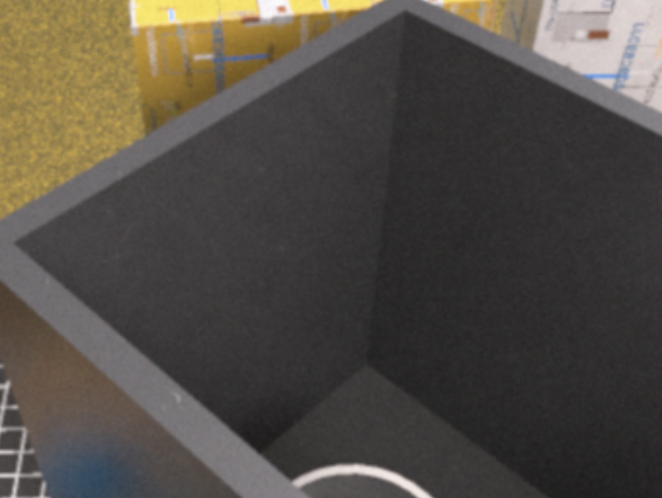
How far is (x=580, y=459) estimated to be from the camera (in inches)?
17.00

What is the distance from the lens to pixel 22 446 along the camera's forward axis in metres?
0.475

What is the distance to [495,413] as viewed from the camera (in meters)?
0.459

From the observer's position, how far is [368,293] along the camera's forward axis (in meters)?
0.474

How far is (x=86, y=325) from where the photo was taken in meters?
0.250

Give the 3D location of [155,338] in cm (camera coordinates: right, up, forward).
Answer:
(-6.6, -3.4, 35.1)

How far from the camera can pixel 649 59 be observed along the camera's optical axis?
41.9cm

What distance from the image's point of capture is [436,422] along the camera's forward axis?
49.4cm

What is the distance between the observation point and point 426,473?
47.1 cm

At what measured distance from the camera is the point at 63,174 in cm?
169.7
